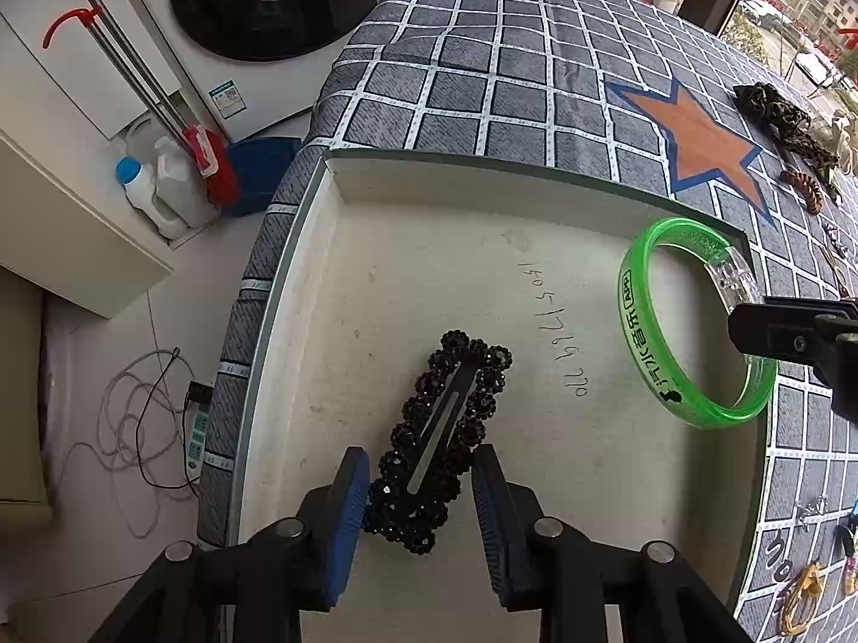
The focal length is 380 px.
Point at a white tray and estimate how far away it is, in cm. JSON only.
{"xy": [409, 247], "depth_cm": 16.8}
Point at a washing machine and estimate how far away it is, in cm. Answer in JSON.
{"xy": [270, 63], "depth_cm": 64.1}
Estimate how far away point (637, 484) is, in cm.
13.9
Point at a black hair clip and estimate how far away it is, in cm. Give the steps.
Position in the image: (436, 440)
Endpoints: (390, 540), (480, 339)
Size in the image = sqrt((480 - 390)^2 + (540 - 339)^2) = 220 px
Actual size ≈ 8.0 cm
Depth = focal length * actual size / size in the image = 380 * 8.0 / 220 = 13.8 cm
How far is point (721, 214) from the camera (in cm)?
17.0
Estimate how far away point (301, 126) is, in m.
0.870
